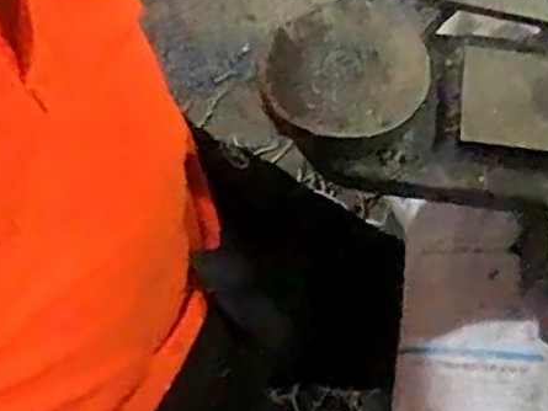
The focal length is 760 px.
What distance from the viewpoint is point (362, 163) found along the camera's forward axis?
45.9cm

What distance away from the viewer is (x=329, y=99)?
1.434 ft

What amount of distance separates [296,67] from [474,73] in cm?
11.5

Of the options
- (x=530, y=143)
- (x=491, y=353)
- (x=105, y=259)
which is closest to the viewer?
(x=105, y=259)

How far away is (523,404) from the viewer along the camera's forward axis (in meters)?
0.496

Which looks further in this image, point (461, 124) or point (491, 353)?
point (491, 353)

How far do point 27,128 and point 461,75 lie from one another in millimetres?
286

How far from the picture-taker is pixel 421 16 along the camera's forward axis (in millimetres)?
472

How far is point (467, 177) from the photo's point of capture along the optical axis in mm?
448

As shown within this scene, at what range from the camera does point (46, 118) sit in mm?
287

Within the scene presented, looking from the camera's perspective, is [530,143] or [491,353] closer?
[530,143]

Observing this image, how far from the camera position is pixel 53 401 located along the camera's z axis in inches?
15.47

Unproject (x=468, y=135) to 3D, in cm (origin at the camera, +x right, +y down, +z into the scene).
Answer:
(11.7, -4.2, 45.2)

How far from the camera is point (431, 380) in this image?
1.738 feet

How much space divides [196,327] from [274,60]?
0.202 meters

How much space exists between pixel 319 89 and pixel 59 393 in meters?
0.218

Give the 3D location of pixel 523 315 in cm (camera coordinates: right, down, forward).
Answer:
(17.6, 7.7, 52.3)

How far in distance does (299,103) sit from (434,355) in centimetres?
21.7

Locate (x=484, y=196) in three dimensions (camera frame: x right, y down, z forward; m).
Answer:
(0.126, -0.006, 0.446)

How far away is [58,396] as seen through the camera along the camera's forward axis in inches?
15.51

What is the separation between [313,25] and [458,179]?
5.01 inches

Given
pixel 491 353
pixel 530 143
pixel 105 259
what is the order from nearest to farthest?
1. pixel 105 259
2. pixel 530 143
3. pixel 491 353
